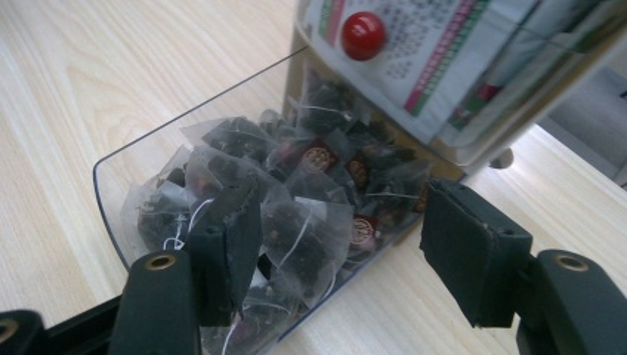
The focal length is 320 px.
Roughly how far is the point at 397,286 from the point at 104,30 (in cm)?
33.9

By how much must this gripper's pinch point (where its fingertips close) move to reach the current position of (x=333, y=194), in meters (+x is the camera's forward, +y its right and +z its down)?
(0.065, 0.002, 0.003)

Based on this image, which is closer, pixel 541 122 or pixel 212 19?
pixel 212 19

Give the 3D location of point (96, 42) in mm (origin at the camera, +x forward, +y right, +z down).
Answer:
(289, -196, -123)

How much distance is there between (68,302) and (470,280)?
0.665 ft

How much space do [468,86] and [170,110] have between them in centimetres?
22.7

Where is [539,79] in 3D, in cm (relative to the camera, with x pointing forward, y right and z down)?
(10.5, 7.4, -3.2)

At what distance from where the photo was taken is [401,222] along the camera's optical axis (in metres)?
0.189

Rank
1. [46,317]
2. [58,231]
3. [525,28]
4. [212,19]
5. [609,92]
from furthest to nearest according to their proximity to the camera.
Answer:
[609,92] → [212,19] → [58,231] → [46,317] → [525,28]

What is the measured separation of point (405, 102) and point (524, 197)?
213 mm

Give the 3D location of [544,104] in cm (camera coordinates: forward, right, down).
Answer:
(10.6, 7.7, -2.4)

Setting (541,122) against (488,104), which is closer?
(488,104)

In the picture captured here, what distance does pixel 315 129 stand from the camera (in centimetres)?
18.7

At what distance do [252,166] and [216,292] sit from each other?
0.103m

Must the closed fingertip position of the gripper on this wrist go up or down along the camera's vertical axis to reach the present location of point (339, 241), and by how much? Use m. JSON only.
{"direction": "down", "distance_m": 0.026}

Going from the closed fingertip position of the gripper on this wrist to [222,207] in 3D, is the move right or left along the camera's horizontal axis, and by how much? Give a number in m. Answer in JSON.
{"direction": "left", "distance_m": 0.031}

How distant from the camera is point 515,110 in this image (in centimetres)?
11.6

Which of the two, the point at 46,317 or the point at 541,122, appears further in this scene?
the point at 541,122

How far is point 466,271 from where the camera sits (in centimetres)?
7.7

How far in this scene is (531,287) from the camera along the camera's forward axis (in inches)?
2.57

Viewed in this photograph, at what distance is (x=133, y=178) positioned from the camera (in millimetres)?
172

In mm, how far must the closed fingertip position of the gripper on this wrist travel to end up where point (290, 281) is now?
61

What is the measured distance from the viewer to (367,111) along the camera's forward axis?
19.4cm

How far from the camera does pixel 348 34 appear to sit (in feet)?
0.392

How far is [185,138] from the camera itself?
0.586 ft

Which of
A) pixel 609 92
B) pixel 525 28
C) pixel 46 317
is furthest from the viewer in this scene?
pixel 609 92

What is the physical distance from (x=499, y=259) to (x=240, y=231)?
5.9 centimetres
